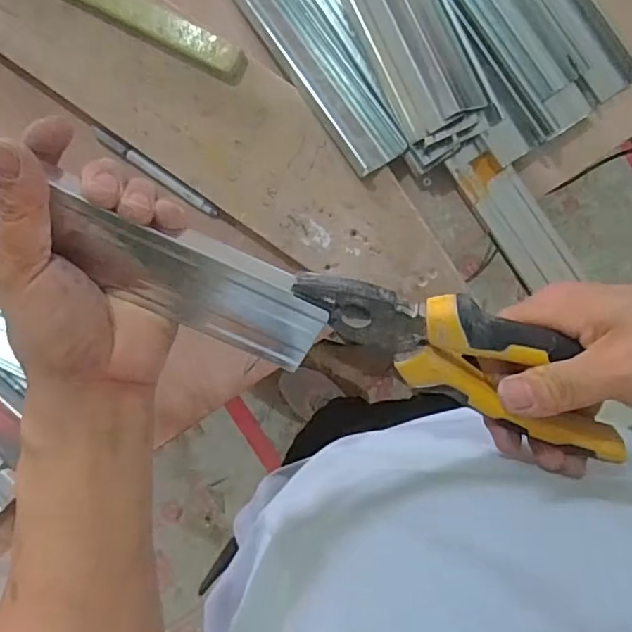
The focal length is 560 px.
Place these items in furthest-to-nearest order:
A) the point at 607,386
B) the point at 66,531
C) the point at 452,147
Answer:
the point at 452,147
the point at 66,531
the point at 607,386

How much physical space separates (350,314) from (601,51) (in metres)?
0.39

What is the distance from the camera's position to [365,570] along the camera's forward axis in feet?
0.87

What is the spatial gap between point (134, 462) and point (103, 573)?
5.2cm

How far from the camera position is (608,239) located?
1190 mm

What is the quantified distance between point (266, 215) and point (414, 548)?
1.059ft

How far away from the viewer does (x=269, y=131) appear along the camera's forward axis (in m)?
0.49

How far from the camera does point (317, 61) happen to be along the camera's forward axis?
0.49m

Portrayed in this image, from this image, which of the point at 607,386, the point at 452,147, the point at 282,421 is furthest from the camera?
the point at 282,421

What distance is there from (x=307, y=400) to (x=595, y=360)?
3.356 ft

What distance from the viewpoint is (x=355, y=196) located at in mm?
491

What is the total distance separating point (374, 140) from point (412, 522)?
1.082 ft

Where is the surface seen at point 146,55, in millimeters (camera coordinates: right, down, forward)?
(-154, -236, 496)

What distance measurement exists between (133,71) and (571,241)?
101.8 centimetres

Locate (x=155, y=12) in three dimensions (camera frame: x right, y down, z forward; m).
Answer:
(-0.142, -0.269, 0.482)

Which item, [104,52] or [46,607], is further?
[104,52]

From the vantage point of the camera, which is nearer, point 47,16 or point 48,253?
point 48,253

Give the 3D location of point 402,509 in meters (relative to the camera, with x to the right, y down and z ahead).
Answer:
(0.044, 0.097, 0.286)

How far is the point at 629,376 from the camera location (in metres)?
0.24

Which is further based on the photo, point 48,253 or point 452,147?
point 452,147

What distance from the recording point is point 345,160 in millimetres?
488

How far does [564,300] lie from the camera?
10.78 inches

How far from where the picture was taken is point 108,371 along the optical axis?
0.898ft
